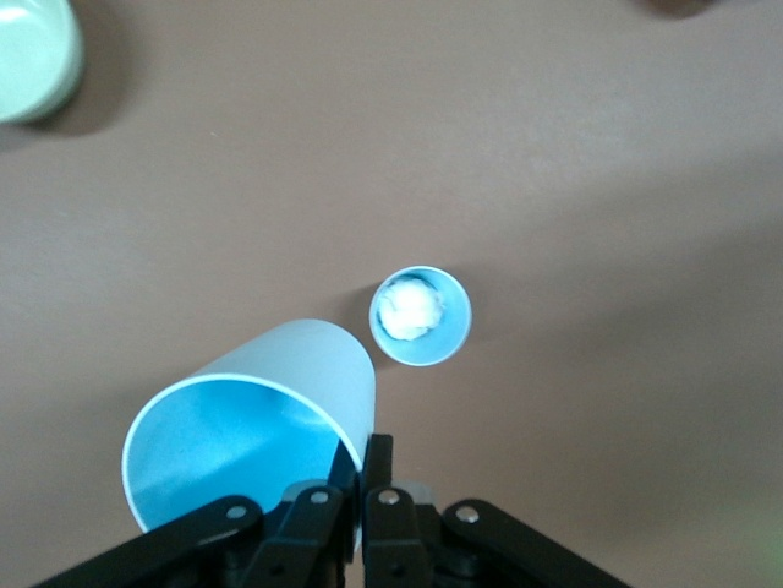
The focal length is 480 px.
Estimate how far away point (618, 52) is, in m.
0.442
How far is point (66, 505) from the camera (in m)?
0.424
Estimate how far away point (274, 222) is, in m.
0.421
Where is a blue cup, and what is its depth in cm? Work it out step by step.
Pixel: (458, 327)
Edge pixels: (420, 266), (420, 365)
Span in pixels = 365 - 266 = 99 px
Actual span ≈ 8.4 cm
Depth = focal length × actual span / span in pixels = 480 × 8.4 / 99 = 40.7 cm
